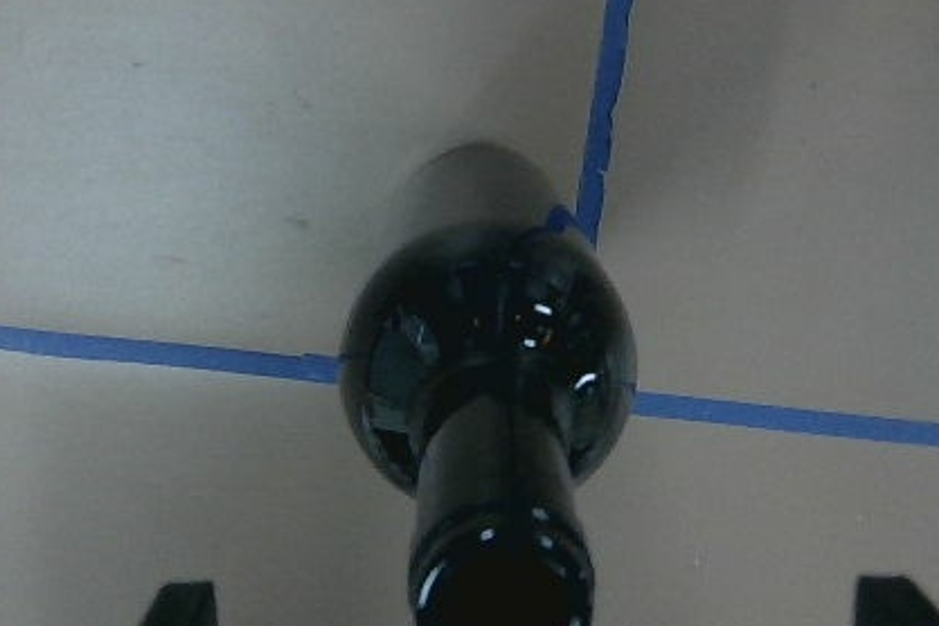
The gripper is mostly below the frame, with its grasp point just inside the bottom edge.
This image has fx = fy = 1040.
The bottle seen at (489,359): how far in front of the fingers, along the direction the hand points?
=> approx. 60 millimeters
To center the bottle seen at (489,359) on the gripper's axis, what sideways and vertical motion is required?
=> left by 4 millimeters, up by 24 millimeters
